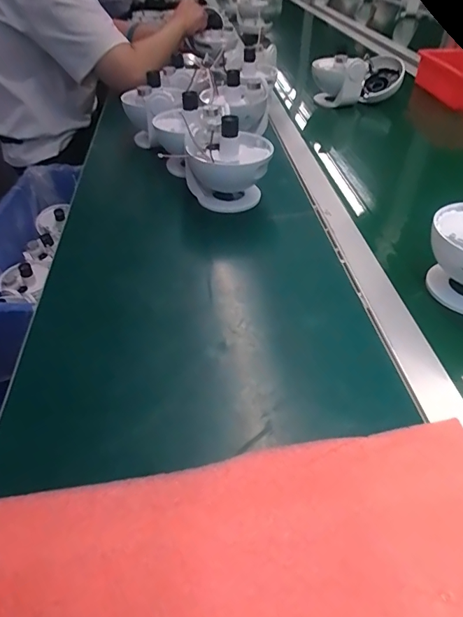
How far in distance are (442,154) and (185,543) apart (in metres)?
1.37

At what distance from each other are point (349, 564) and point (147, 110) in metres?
0.68

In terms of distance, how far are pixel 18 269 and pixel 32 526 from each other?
0.72 metres

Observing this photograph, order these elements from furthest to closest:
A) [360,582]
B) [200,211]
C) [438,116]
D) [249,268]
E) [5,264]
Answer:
[438,116], [5,264], [200,211], [249,268], [360,582]

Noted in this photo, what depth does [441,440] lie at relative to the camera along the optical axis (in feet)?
1.06

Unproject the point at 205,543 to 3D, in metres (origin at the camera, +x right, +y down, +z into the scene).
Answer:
(-0.016, 0.151, 0.276)

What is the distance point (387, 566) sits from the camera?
0.26m

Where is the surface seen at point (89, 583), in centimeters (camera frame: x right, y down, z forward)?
(-8.6, 16.6, 26.0)

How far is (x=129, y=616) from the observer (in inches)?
9.73

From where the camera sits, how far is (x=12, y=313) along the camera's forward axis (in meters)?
0.70

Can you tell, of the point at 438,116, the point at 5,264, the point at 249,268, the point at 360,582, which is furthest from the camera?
the point at 438,116

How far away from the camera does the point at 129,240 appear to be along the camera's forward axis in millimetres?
519

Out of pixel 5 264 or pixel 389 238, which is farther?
pixel 389 238

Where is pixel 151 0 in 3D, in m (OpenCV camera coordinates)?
(-0.317, -1.221, 1.705)

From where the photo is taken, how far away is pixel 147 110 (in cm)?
70.2

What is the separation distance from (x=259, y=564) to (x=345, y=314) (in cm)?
26.3

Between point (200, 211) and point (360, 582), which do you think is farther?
point (200, 211)

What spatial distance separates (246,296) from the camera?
478mm

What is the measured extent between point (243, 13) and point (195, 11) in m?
0.63

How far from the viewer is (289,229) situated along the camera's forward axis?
0.58 metres

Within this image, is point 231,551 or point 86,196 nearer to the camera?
point 231,551

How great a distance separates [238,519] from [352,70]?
0.89 metres

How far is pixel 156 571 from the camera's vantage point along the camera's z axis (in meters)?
0.27
